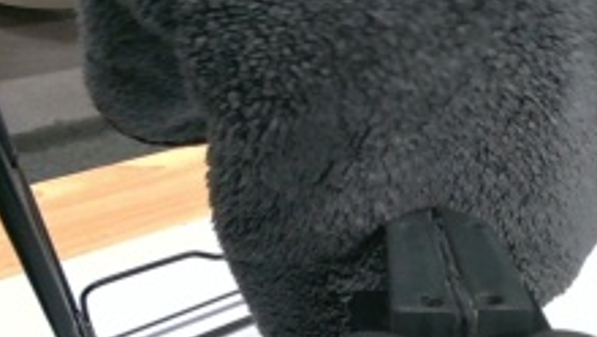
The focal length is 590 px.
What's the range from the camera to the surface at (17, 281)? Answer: Roughly 14.3 inches from the viewpoint.
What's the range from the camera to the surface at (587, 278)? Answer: Roughly 15.4 inches from the viewpoint.
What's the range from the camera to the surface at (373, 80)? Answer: Roughly 4.4 inches from the viewpoint.
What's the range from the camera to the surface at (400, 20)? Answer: Roughly 4.3 inches from the viewpoint.
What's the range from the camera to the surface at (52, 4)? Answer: Roughly 67.1 inches from the viewpoint.
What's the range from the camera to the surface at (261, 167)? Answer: Roughly 4.5 inches from the viewpoint.
